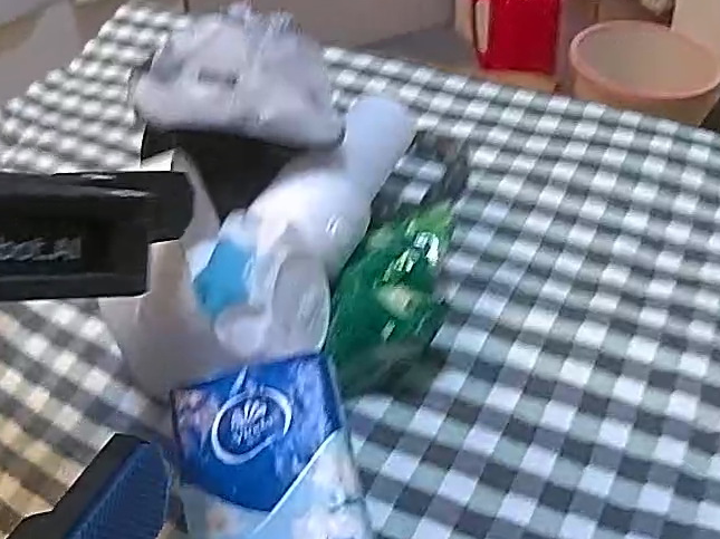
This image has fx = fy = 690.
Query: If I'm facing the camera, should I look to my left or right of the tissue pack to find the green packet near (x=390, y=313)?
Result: Left
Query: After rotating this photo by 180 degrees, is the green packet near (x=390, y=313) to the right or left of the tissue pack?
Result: Left
